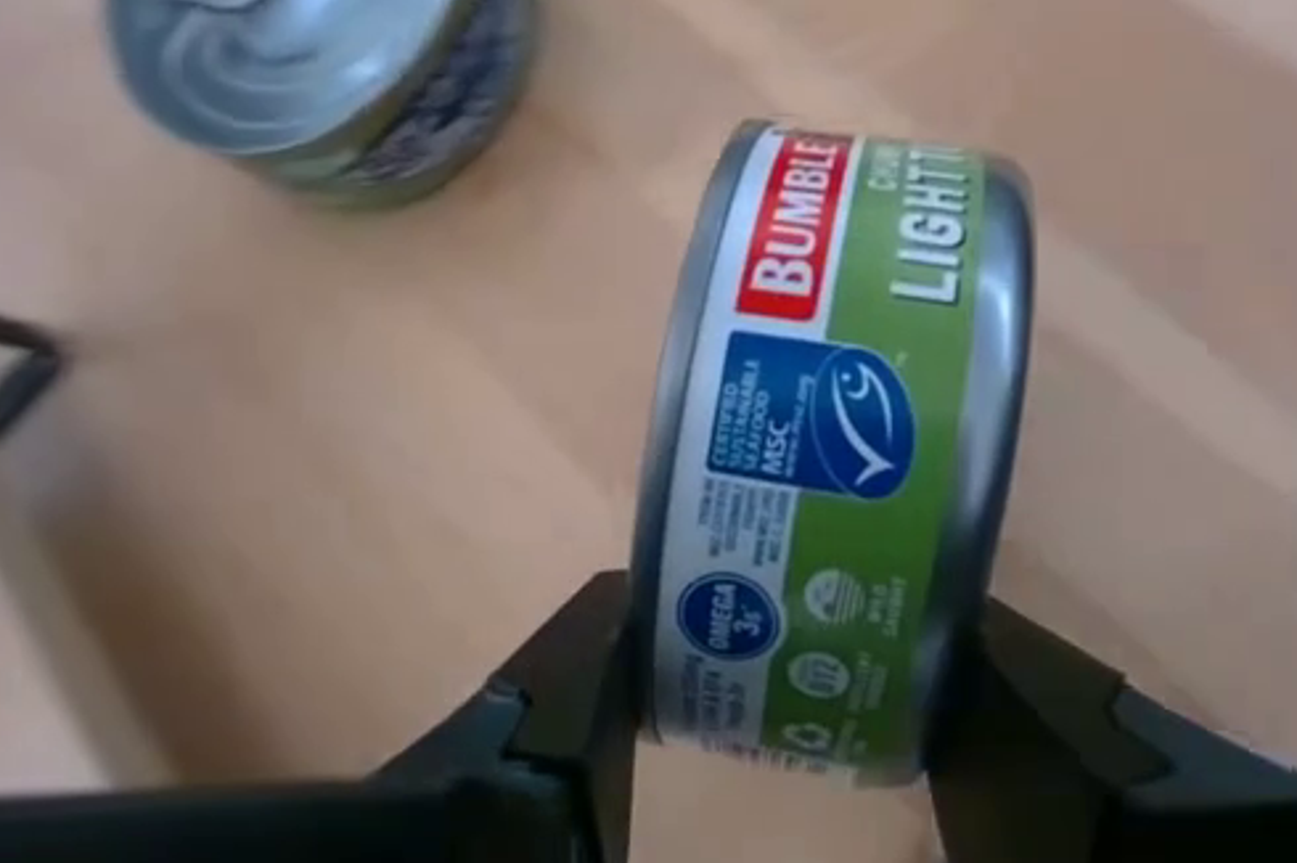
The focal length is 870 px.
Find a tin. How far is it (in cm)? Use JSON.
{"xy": [837, 408], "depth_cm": 8.2}
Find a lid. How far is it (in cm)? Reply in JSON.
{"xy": [255, 64], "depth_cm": 17.6}
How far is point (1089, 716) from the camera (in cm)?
6.8
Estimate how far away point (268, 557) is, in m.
0.20
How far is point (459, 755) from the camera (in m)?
0.06
